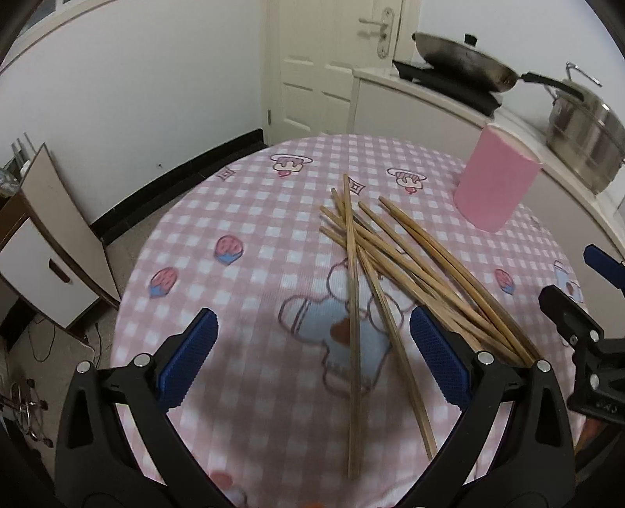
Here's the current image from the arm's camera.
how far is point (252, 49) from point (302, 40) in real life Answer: About 39.3 cm, straight-line.
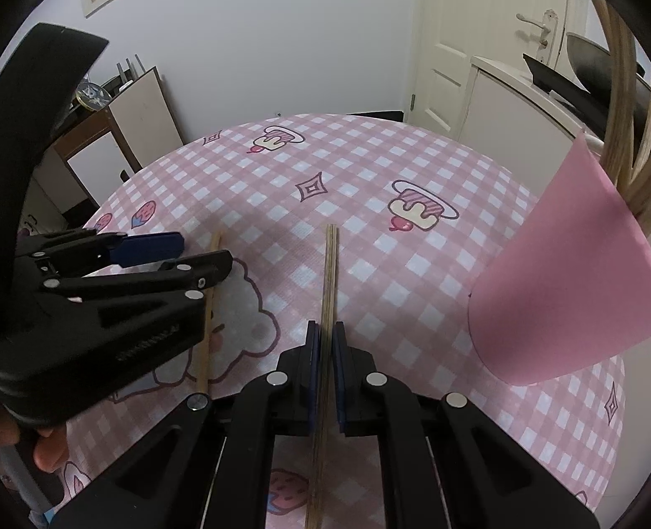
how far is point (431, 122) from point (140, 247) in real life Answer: About 150.2 cm, straight-line.
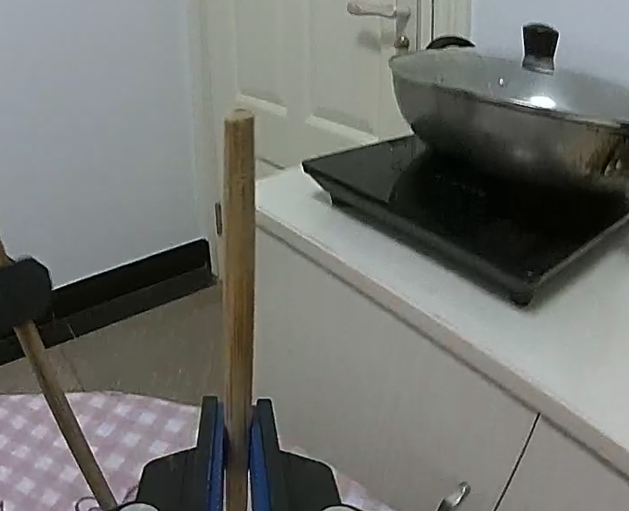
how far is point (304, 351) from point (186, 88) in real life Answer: About 128.1 cm, straight-line.
